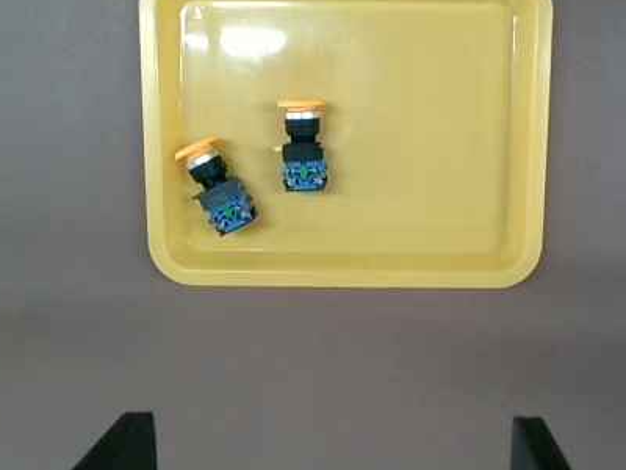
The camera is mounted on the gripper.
Give the pixel coordinates of any buttons. Answer: <221, 188>
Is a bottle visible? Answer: no
does the camera sit more than 10 inches from pixel <309, 58> Answer: yes
